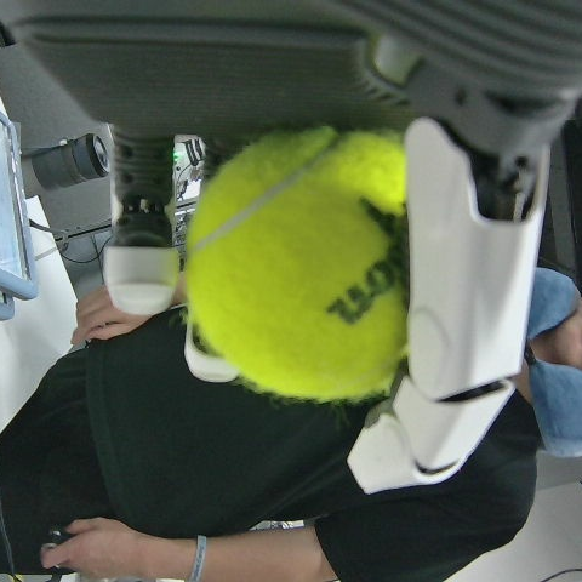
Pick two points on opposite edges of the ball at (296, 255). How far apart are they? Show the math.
Actual size ≈ 5.5 cm
Endpoints: (296, 132), (296, 398)
Size in the image = 398 − 132 = 266 px
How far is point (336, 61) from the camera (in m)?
0.08
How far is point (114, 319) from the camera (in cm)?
86.8
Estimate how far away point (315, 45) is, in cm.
7.3
